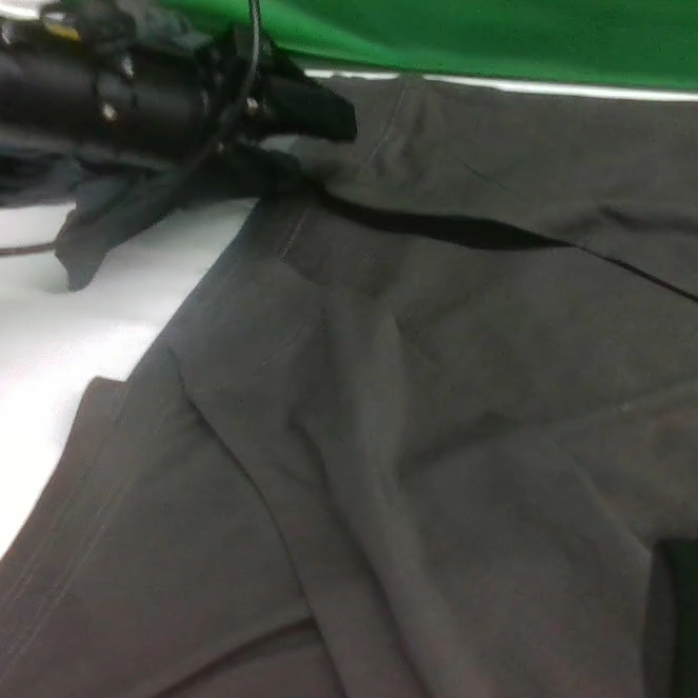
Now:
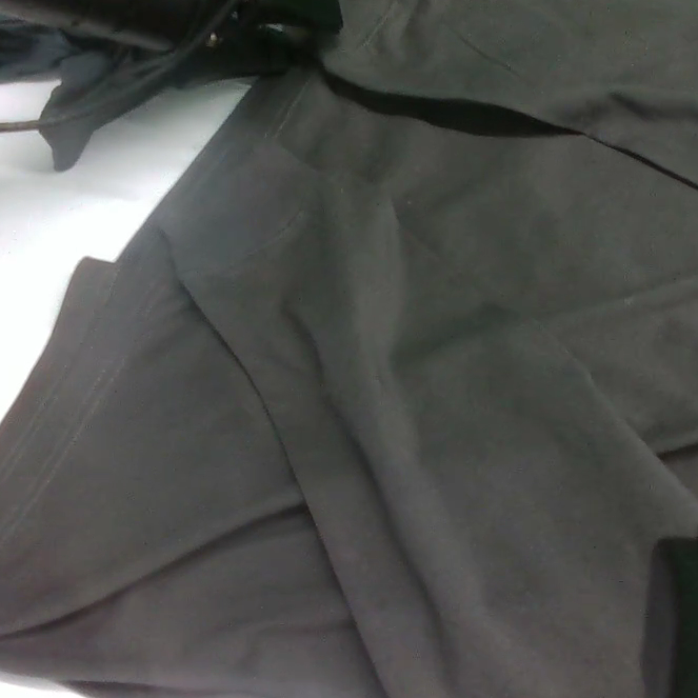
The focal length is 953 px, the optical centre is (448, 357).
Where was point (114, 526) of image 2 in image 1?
[124, 645]
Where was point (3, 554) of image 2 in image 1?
[14, 675]
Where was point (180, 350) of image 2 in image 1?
[189, 464]
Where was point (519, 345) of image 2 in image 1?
[520, 453]
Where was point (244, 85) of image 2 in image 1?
[248, 207]
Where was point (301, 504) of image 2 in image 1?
[309, 617]
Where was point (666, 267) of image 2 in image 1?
[661, 373]
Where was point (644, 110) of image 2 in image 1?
[633, 221]
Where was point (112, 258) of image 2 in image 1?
[122, 377]
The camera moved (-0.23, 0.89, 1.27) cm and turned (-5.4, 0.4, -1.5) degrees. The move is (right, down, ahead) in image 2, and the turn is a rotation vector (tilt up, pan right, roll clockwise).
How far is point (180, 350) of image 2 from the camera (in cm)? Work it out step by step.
Same point in image 1: (189, 464)
Lens distortion: small
Corrected for the turn = (189, 464) rotated by (5.4, -0.4, 1.5) degrees = (182, 367)
Disparity in y = 367 - 350 = 17 px
Pixels from centre = 367 - 357 = 10 px
Depth = (focal length × move down - pixels from centre × move ahead) / disparity = (953 × 0.89 - 10 × 1.27) / 17 = (848.17 - 12.7) / 17 = 835.47 / 17 = 49.1 cm
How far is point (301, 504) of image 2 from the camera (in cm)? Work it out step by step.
Same point in image 1: (309, 617)
Lens distortion: small
Corrected for the turn = (309, 617) rotated by (5.4, -0.4, 1.5) degrees = (300, 519)
Disparity in y = 519 - 504 = 15 px
Pixels from centre = 519 - 357 = 162 px
Depth = (focal length × move down - pixels from centre × move ahead) / disparity = (953 × 0.89 - 162 × 1.27) / 15 = (848.17 - 205.74) / 15 = 642.43 / 15 = 42.8 cm
